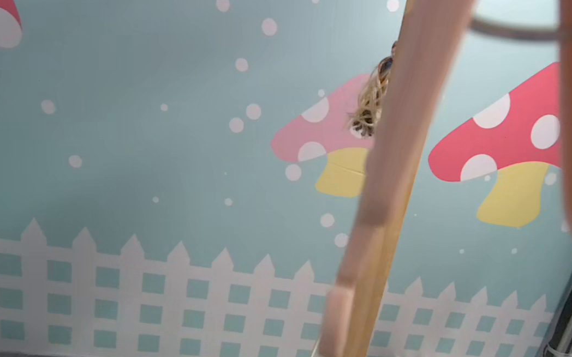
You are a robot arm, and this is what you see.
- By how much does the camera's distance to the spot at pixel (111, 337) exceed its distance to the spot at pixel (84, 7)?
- Roughly 4.7 in.
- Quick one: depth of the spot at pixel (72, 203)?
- Depth: 20.0 in.
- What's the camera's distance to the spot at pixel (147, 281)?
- Looks like 21.3 in.
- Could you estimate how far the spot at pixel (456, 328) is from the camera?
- Maybe 22.8 in.
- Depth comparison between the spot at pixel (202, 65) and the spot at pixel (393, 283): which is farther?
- the spot at pixel (393, 283)
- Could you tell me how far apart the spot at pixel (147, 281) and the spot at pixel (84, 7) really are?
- About 13.0 in.
